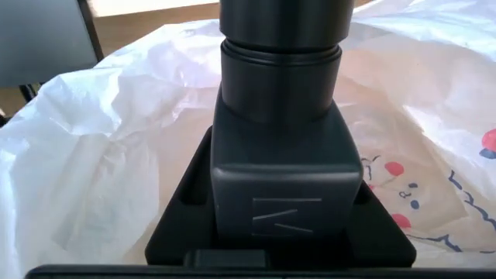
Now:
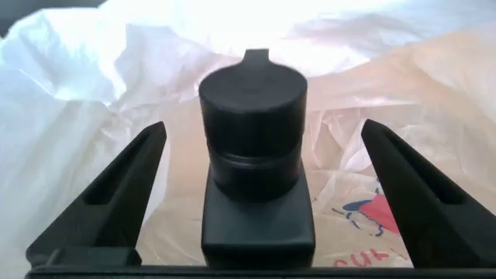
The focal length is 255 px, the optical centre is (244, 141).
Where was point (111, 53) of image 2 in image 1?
[109, 98]
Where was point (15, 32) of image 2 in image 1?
[41, 92]
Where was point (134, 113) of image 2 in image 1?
[127, 140]
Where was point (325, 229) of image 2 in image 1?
hidden
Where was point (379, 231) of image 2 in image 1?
hidden
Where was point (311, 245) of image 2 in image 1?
moved
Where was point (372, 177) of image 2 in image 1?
hidden
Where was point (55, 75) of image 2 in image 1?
[70, 118]
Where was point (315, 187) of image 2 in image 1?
hidden
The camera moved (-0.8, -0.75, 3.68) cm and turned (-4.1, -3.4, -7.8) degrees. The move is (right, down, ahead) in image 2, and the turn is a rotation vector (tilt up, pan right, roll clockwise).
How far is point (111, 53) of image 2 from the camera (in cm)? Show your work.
Match in image 1: (109, 98)
Lens distortion: small
Corrected for the turn = (109, 98) rotated by (4.1, 3.4, 7.8) degrees = (134, 64)
Parallax in x = 134 - 111 = 23 px
Pixels from centre = 134 - 244 = -110 px
Depth = (focal length · move right - pixels from centre · move ahead) / parallax = (255 · (-0.8) - (-110) · 3.68) / 23 = (-204 - (-404.8)) / 23 = 200.8 / 23 = 8.7 cm
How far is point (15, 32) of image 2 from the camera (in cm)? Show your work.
Match in image 1: (41, 92)
Lens distortion: small
Corrected for the turn = (41, 92) rotated by (4.1, 3.4, 7.8) degrees = (70, 50)
Parallax in x = 70 - 15 = 55 px
Pixels from centre = 70 - 244 = -174 px
Depth = (focal length · move right - pixels from centre · move ahead) / parallax = (255 · (-0.8) - (-174) · 3.68) / 55 = (-204 - (-640.32)) / 55 = 436.32 / 55 = 7.9 cm
